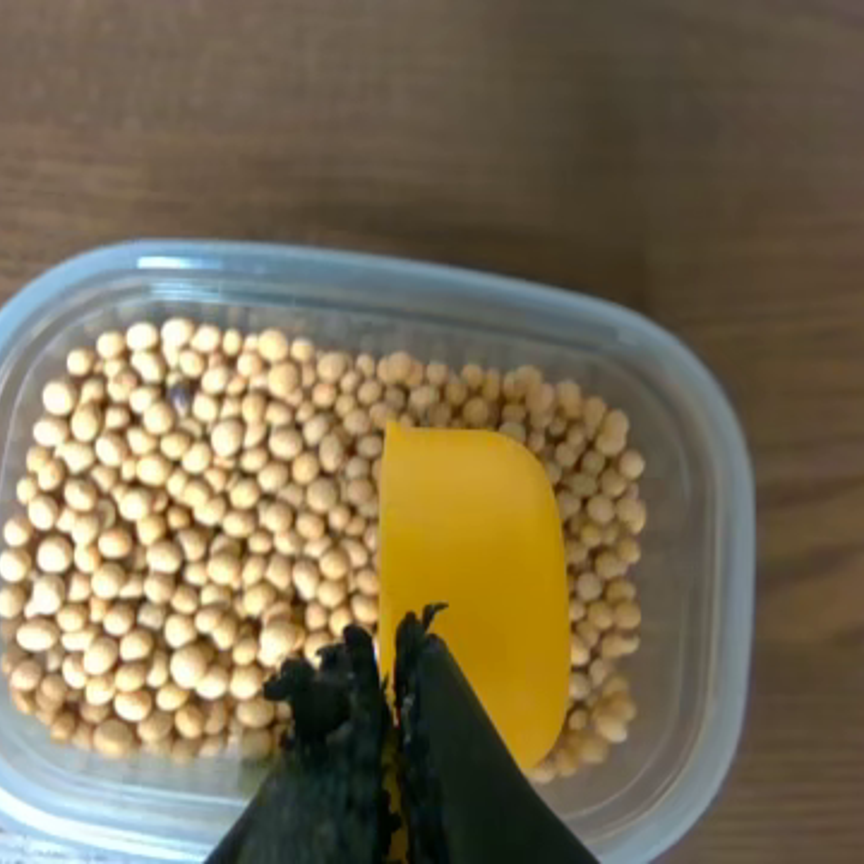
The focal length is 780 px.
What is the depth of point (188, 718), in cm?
15.9
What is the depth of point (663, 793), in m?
0.148
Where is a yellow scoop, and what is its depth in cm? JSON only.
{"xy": [471, 543], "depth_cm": 12.0}
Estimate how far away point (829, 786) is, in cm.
22.5
